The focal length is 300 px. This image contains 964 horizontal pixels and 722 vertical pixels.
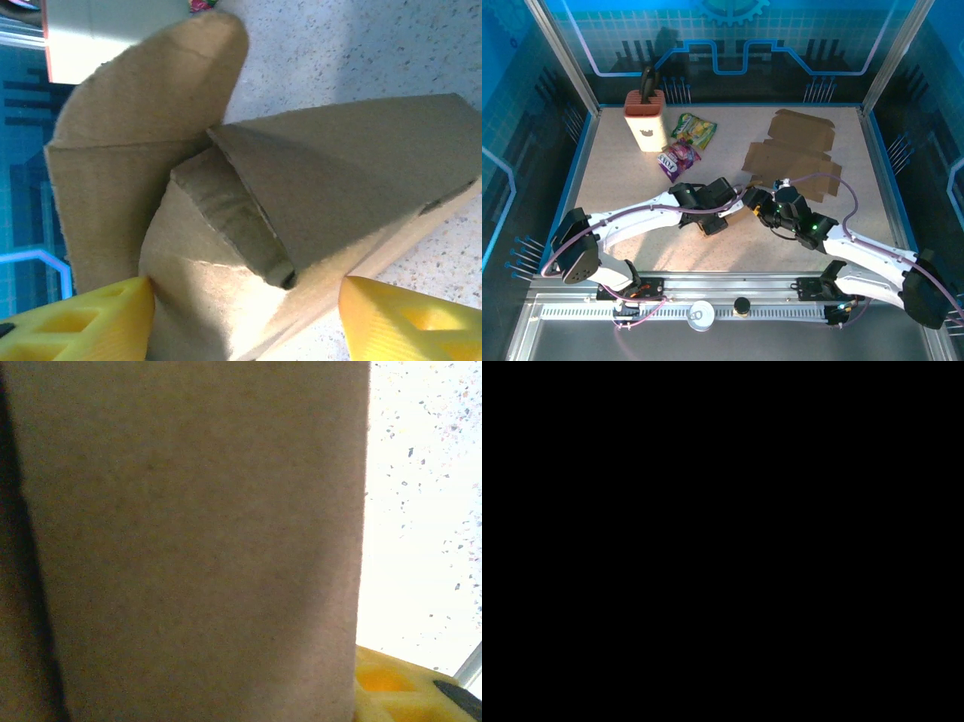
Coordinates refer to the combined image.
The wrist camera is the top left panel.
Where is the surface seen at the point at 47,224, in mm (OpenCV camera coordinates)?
(-418, 90, 628)

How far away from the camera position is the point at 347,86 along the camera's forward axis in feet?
0.732

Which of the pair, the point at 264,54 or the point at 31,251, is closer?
the point at 264,54

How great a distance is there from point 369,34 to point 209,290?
0.684 feet

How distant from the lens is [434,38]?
0.169 metres

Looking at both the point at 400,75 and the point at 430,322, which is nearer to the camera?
the point at 430,322

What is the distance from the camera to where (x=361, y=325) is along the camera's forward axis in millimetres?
77

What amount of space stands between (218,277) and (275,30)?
28.5 cm

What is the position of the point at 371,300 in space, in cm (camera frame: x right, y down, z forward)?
(3.2, 2.9, 7.3)

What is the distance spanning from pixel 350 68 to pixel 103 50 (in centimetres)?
33.8

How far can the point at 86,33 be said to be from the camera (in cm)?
37.4

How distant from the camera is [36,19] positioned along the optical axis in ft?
1.288

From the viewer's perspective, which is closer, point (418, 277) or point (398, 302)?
point (398, 302)

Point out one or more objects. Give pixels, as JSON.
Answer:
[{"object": "box", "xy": [316, 196]}]

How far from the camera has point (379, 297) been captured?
0.074m

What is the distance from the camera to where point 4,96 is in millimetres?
639

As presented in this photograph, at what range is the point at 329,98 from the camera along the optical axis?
239 millimetres

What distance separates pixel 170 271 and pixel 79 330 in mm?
26
